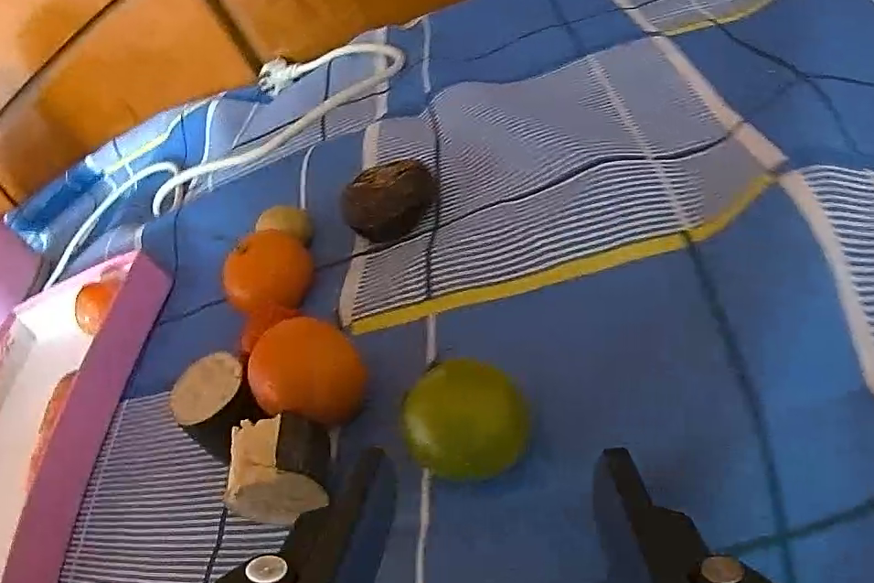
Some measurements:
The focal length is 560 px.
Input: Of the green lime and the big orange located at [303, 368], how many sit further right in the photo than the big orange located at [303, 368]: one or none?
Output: one
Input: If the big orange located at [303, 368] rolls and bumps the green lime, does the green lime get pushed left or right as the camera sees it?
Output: right
